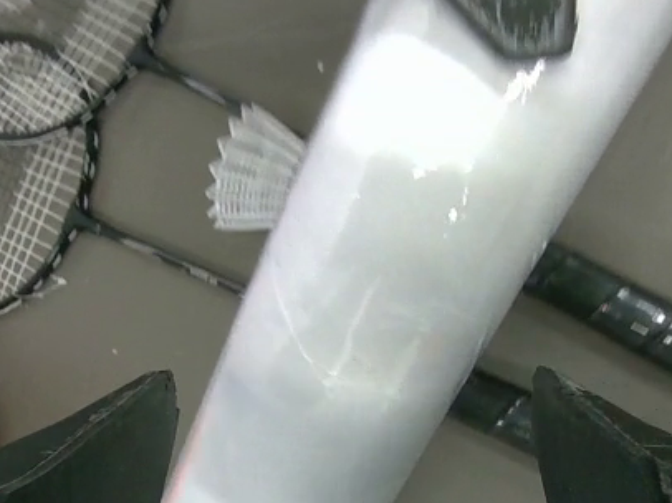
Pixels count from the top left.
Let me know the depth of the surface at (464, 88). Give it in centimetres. approx. 12.8cm
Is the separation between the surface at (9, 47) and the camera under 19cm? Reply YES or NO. NO
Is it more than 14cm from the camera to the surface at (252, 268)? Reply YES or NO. YES
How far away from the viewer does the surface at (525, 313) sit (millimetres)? approx. 289mm
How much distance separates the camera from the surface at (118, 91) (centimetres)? approx. 41.8cm
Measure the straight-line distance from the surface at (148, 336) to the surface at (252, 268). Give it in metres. approx. 0.079m
